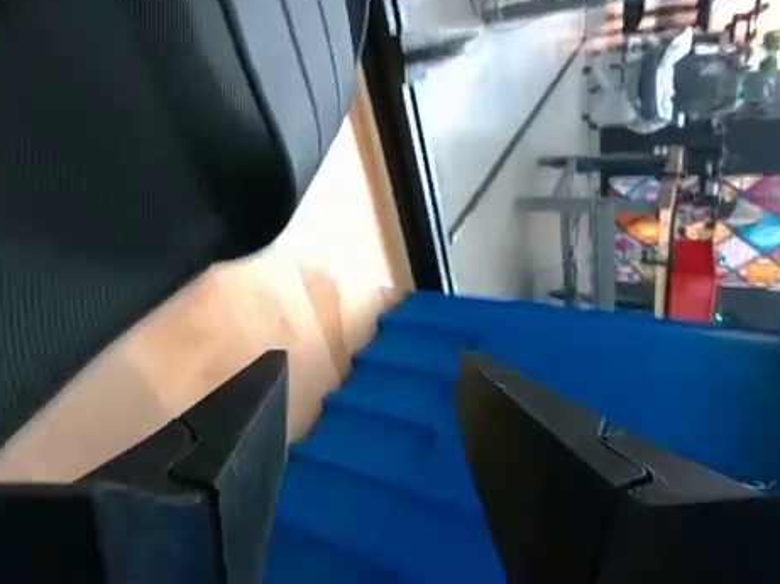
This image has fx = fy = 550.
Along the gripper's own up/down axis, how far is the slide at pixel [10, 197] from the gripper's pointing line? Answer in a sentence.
You need 31 millimeters up.
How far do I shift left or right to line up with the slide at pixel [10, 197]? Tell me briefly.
84 millimeters to the left, approximately.
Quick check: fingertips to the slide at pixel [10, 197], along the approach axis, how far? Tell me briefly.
Still 27 millimeters.
